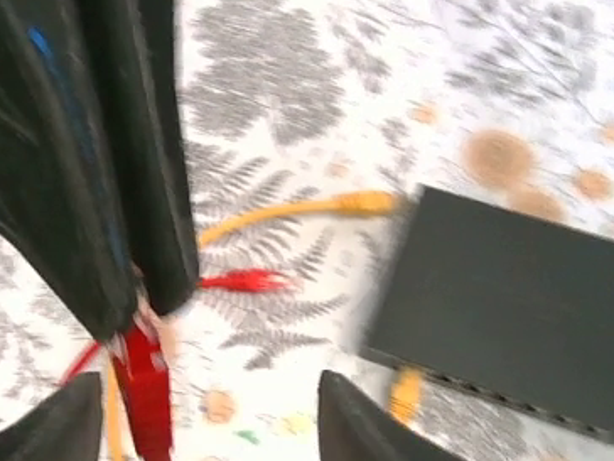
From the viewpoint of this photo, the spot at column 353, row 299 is 38.1 centimetres away.
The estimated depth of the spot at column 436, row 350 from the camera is 34.3 centimetres.
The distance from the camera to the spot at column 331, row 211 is 40.5 centimetres.
